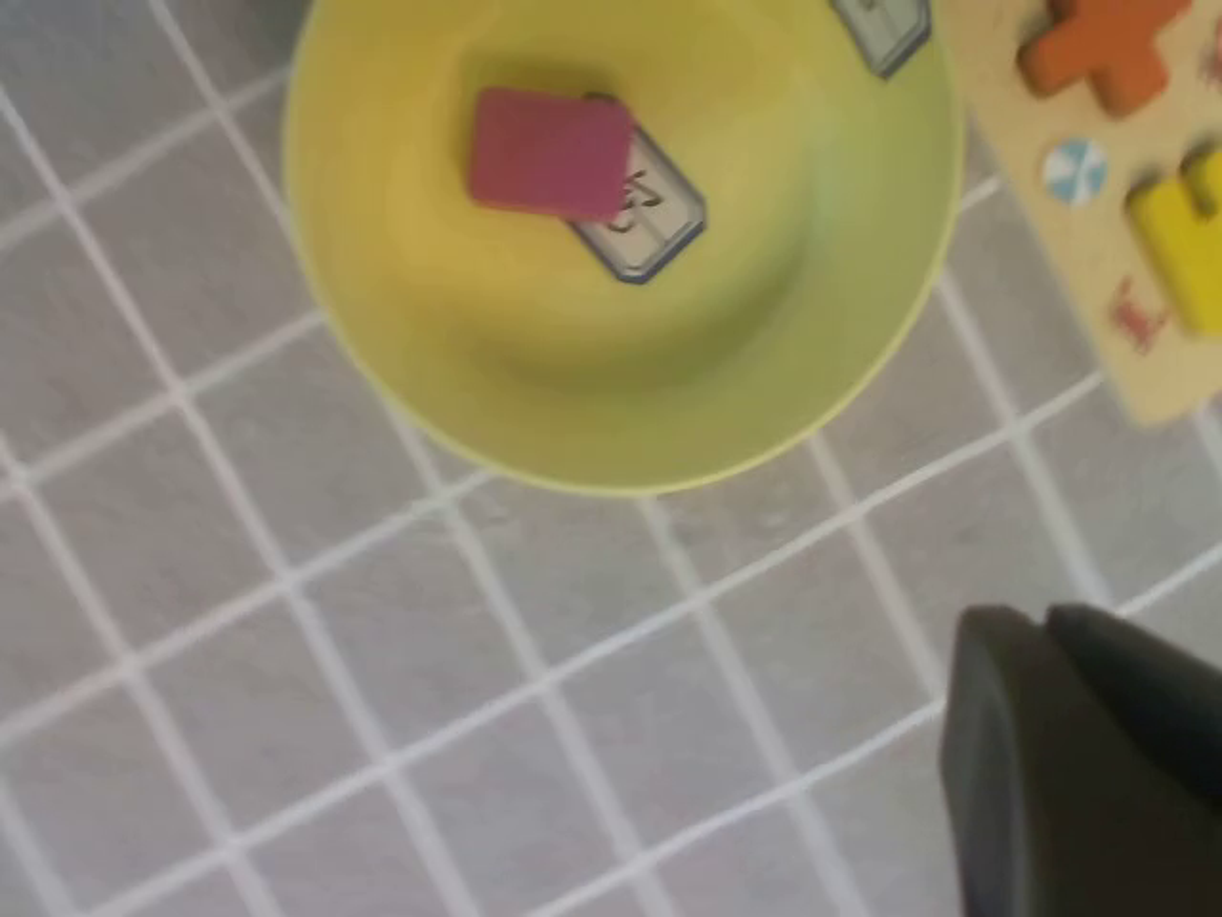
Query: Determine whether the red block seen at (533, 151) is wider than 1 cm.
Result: Yes
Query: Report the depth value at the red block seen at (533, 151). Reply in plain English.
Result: It's about 23.6 cm away.
